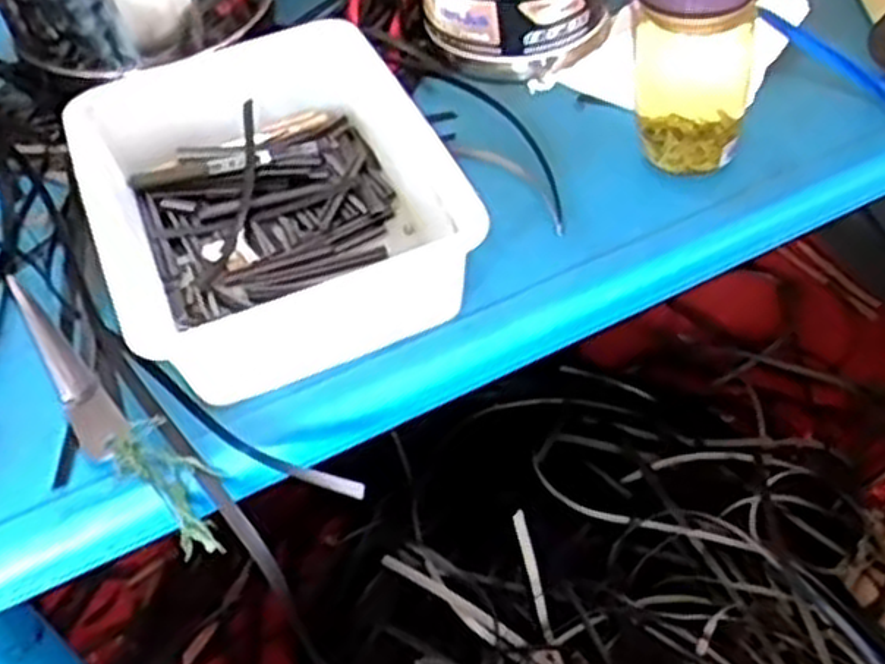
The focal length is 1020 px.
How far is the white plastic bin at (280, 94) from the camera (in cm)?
66.6
